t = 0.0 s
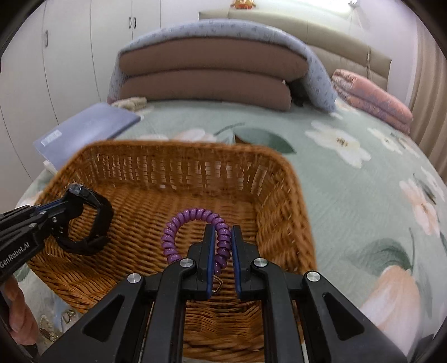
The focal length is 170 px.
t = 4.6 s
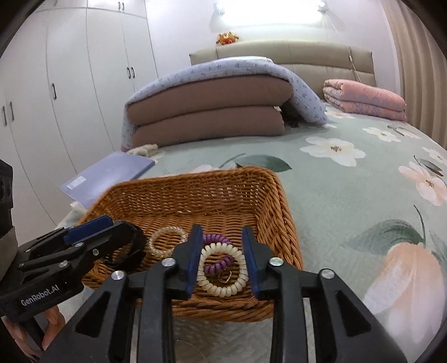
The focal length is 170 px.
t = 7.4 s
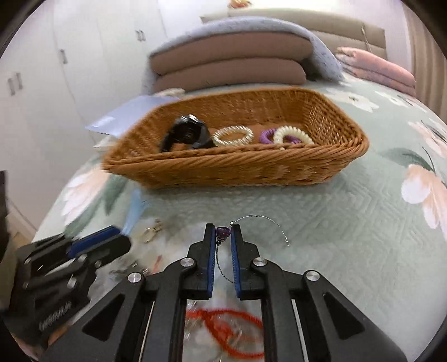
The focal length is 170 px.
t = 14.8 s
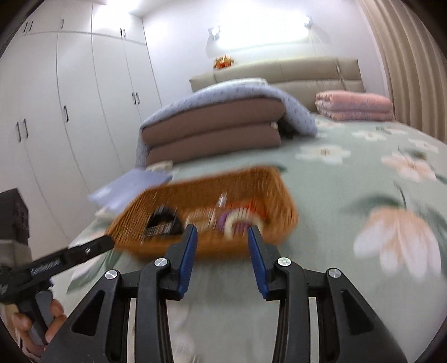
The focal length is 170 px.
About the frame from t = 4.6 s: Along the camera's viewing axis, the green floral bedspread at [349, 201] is 0.225 meters out.
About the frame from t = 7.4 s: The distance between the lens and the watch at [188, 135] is 0.212 meters.
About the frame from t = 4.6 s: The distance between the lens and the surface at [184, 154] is 0.516 meters.
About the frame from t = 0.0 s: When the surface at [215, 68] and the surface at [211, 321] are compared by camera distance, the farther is the surface at [215, 68].
